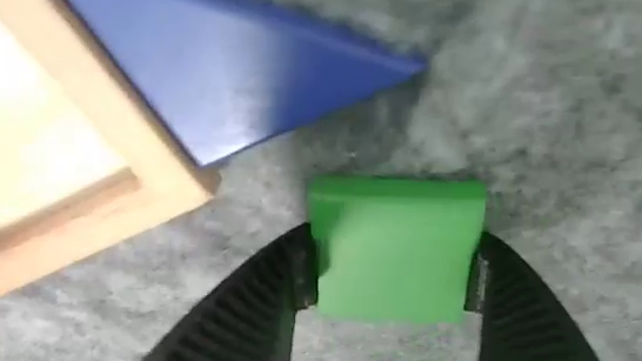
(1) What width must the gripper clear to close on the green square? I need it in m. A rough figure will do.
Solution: 0.04 m
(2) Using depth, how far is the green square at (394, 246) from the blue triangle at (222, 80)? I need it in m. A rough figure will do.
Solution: 0.05 m
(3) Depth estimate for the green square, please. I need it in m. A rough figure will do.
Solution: 0.12 m
